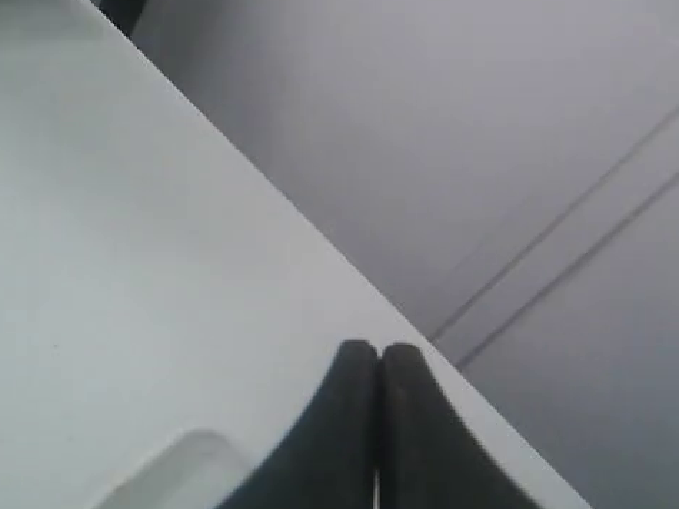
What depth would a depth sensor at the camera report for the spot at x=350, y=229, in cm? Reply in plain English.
115.6 cm, roughly.

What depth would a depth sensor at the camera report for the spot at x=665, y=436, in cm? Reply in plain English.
96.7 cm, roughly.

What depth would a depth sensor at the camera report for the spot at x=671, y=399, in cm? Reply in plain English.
94.7 cm, roughly.

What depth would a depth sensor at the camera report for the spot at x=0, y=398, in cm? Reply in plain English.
44.6 cm, roughly.

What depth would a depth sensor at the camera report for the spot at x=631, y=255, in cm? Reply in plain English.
92.2 cm, roughly.

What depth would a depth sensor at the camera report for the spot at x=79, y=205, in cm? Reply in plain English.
58.0 cm, roughly.

